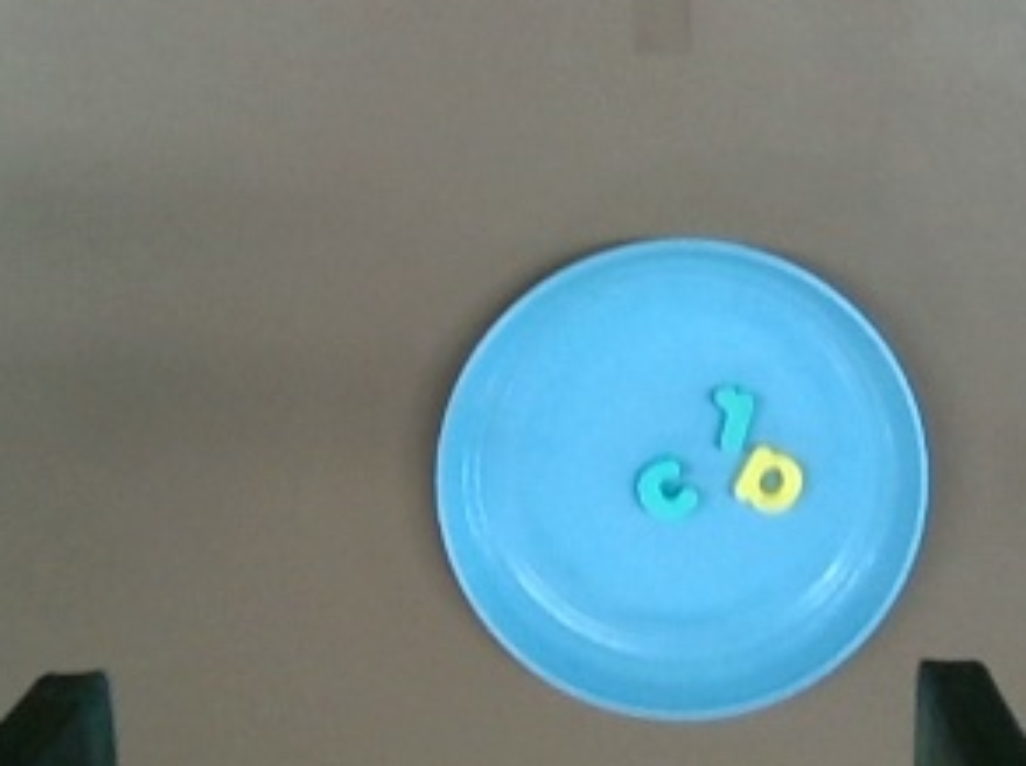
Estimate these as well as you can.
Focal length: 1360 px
### What would you say the width of the blue plate near column 681, row 470 is in centimeters? Reply in plain English.
It measures about 19.6 cm.

